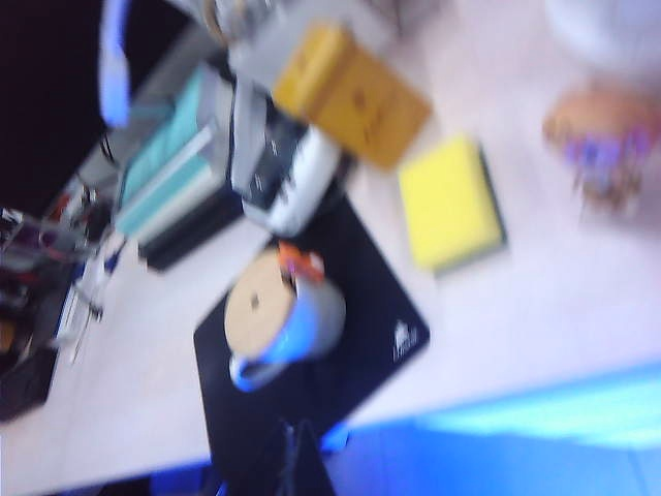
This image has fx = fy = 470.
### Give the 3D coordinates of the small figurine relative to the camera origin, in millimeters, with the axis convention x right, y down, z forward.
[137, -60, 242]

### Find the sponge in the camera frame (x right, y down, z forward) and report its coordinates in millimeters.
[91, -21, 367]

